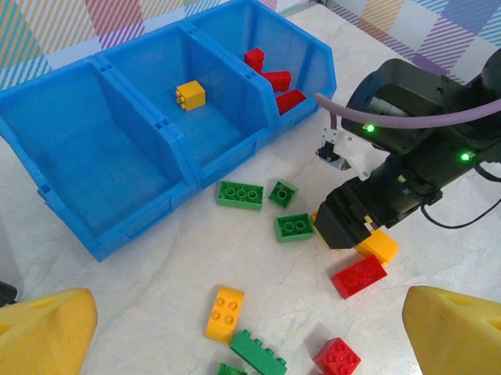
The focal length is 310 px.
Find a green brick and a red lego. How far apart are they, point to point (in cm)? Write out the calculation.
Green brick: pixel (240, 195), depth ~ 45.2 cm
Red lego: pixel (365, 271), depth ~ 39.5 cm
Offset across the image ~ 18.9 cm
Depth offset = 45.2 - 39.5 = 5.7 cm
Distance = sqrt(offset across the image**2 + depth offset**2) = sqrt(18.9**2 + 5.7**2) = 19.7 cm
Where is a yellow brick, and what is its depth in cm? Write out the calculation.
Location: (223, 319)
Edge pixels: (217, 340), (232, 289)
Size in pixels = sqrt((232 - 217)**2 + (340 - 289)**2) = 53 px
Actual size ~ 5.9 cm
Depth = focal length * actual size / size in pixels = 310 * 5.9 / 53 = 34.5 cm
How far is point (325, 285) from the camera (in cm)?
40.6
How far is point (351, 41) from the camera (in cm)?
70.5
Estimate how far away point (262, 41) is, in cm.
58.8
